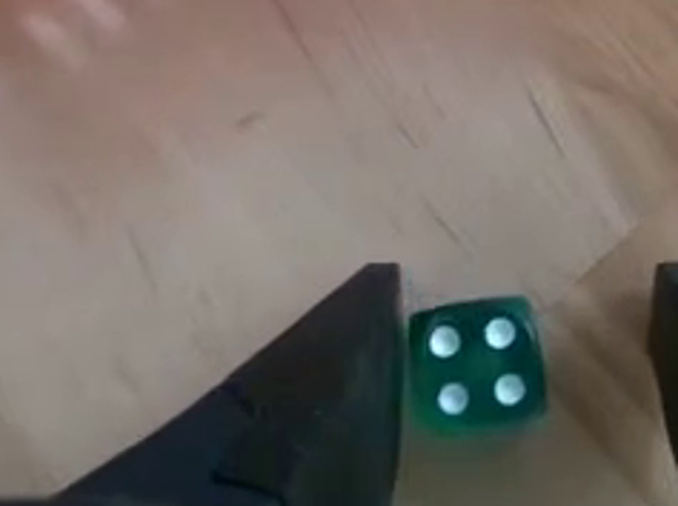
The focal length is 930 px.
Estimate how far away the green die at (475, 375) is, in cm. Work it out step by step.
Actual span ≈ 1.3 cm
Endpoints: (466, 303), (482, 431)
Apparent span = √((482 − 466)² + (431 − 303)²) = 129 px
Distance from the camera = focal length × actual span ÷ apparent span = 930 × 1.3 ÷ 129 = 9.4 cm
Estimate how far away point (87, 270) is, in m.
0.111
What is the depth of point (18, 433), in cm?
10.7
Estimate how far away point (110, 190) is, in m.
0.113
